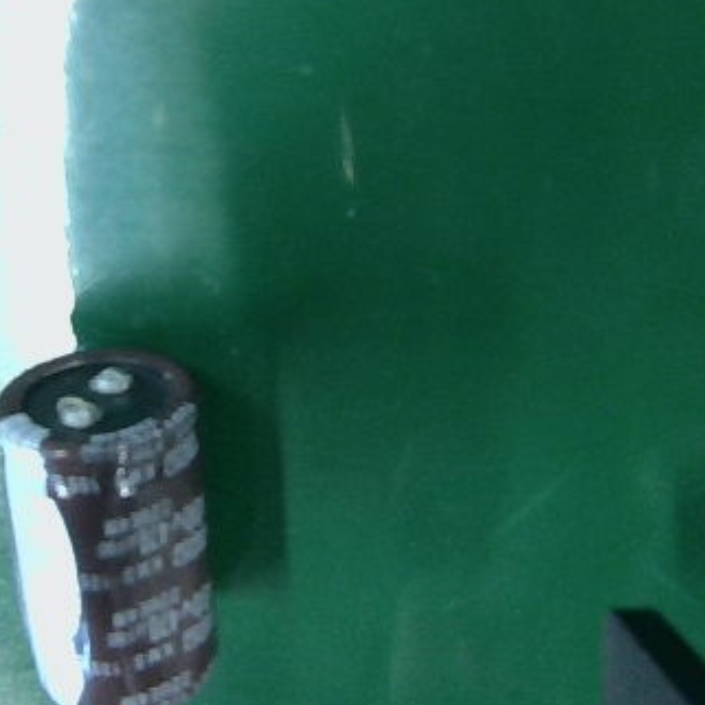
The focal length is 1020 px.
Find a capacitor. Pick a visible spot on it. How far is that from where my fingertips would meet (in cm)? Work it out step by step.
Where the fingertips would meet: pixel (286, 636), depth ≈ 16.0 cm
Capacitor: pixel (104, 482), depth ≈ 14.2 cm
Ahead = object depth − fingertip depth = 14.2 − 16.0 = -1.8 cm
Right of the fingertips ≈ -2.7 cm
Down from the fingertips ≈ -2.8 cm
Total distance = √(ahead² + right² + down²) = √((-1.8)² + (-2.7)² + (-2.8)²) = 4.3 cm
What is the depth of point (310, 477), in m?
0.162
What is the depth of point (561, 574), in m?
0.159
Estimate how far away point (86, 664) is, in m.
0.154
